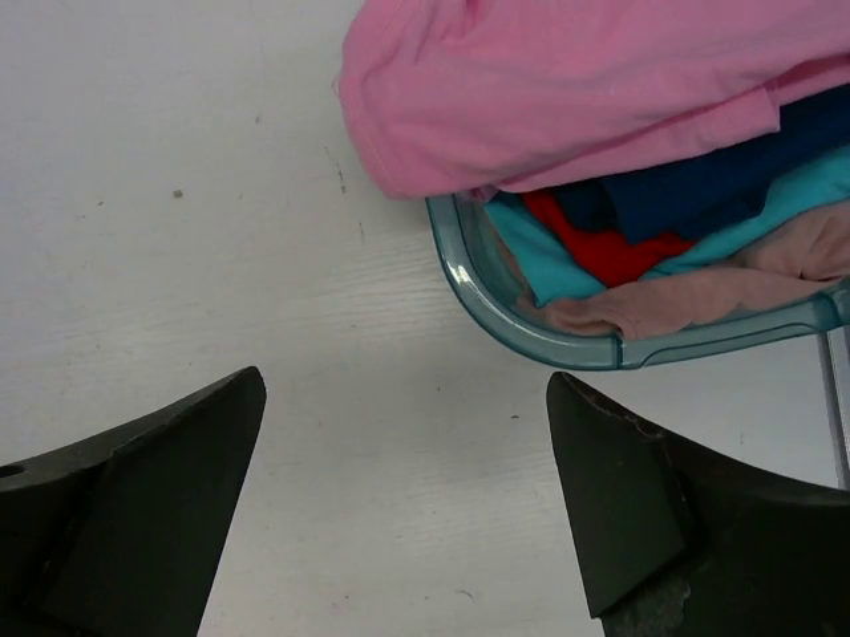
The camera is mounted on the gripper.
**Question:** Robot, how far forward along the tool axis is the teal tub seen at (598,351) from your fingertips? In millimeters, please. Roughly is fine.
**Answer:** That'd be 66 mm.

